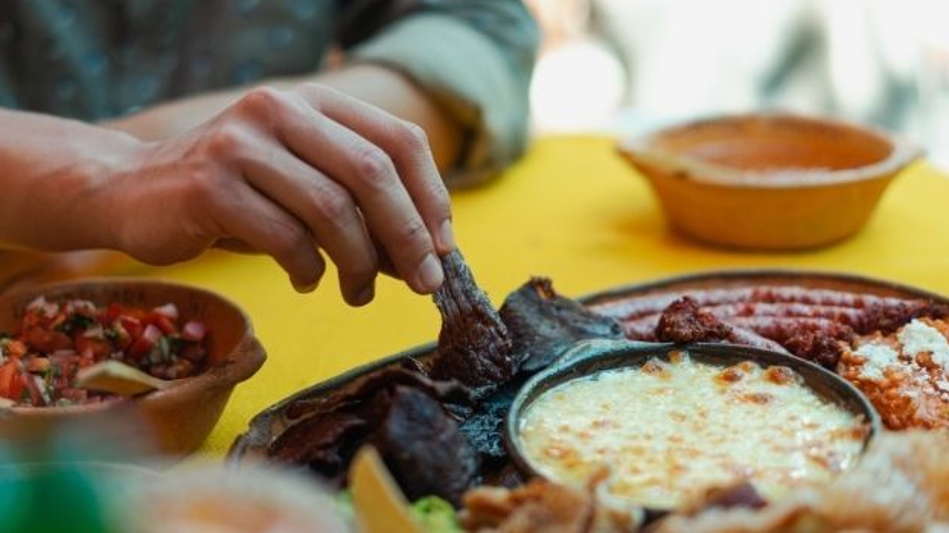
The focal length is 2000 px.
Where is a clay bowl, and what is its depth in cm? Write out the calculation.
Location: (699, 352)
Edges: (520, 389), (849, 382)
Size in pixels = √((849 − 520)² + (389 − 382)²) = 329 px
Physical size ≈ 12.4 cm
Depth = focal length × physical size / size in pixels = 2000 × 12.4 / 329 = 75.4 cm
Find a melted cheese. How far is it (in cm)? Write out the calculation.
Location: (689, 430)
Edges: (521, 430), (862, 433)
Size in pixels = √((862 − 521)² + (433 − 430)²) = 341 px
Physical size ≈ 12.2 cm
Depth = focal length × physical size / size in pixels = 2000 × 12.2 / 341 = 71.6 cm
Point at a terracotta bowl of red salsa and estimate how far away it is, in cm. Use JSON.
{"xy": [84, 413], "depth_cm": 73.1}
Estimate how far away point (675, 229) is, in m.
1.035
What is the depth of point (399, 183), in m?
0.750
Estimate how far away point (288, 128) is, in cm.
75.1
